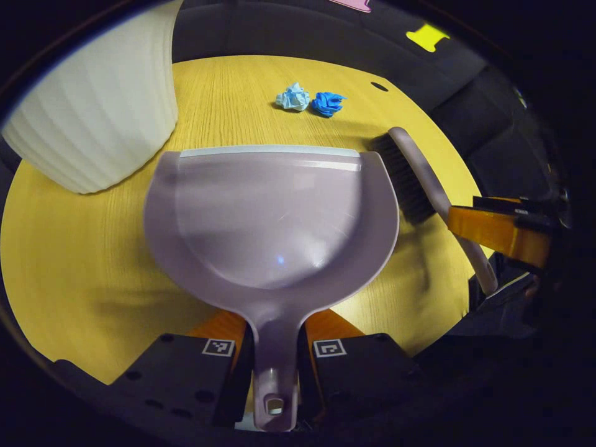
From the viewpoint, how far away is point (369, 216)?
0.573ft

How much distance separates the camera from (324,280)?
0.150 m

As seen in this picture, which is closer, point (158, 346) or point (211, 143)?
point (158, 346)

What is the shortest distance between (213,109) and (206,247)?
21.3 cm

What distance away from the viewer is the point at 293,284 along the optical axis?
152 mm

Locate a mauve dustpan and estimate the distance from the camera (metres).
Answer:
[275, 210], 0.166 metres

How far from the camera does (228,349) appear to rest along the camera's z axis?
0.225ft

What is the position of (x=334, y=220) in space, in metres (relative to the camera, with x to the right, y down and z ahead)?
(0.033, -0.004, 0.176)

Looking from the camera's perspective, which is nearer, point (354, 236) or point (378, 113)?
point (354, 236)

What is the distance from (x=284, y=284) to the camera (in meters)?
0.152

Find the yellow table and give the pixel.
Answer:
(81, 260)

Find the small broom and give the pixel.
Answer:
(414, 180)

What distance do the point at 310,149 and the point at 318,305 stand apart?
6.05 inches

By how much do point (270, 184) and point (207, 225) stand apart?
0.223ft

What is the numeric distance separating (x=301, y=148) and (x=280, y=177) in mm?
41

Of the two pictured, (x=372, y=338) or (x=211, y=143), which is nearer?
(x=372, y=338)

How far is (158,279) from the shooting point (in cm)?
13.6

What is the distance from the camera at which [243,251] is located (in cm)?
15.7

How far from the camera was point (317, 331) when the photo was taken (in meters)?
0.090

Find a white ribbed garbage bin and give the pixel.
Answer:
[100,117]

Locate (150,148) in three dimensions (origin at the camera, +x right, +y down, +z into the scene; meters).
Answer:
(-0.151, -0.092, 0.151)
